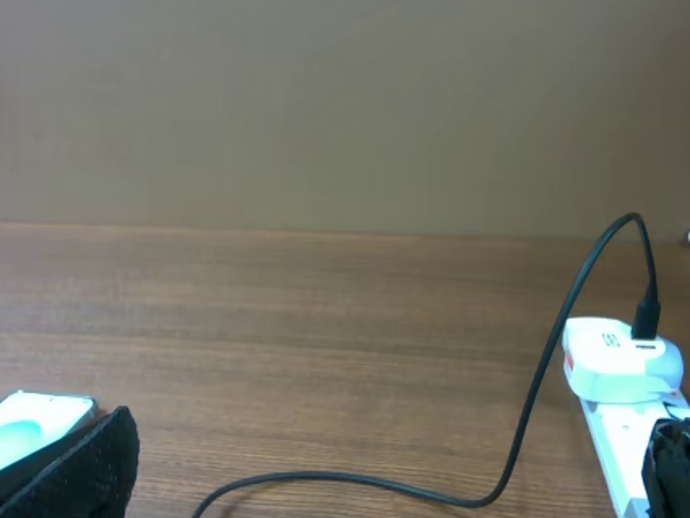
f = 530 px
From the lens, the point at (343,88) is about 0.577 meters away.
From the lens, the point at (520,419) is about 0.339 meters away.
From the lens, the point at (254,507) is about 0.306 meters away.
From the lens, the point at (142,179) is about 0.664 meters away.
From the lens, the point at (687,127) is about 0.540 meters away.
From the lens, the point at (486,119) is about 0.569 meters away.
